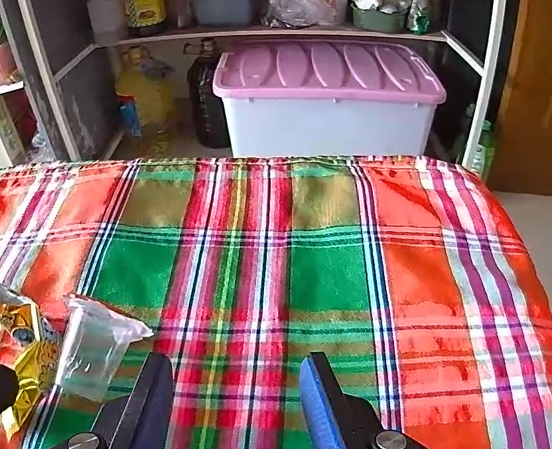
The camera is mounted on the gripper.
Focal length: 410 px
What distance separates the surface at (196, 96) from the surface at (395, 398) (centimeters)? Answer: 112.0 centimeters
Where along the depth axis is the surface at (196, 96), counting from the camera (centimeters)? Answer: 114.7 centimeters
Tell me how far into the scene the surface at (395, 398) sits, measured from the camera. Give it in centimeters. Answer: 16.2 centimeters
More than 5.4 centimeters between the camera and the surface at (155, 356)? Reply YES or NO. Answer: YES
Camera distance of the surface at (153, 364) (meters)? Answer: 0.103 meters
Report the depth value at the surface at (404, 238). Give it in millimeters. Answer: 230 millimeters
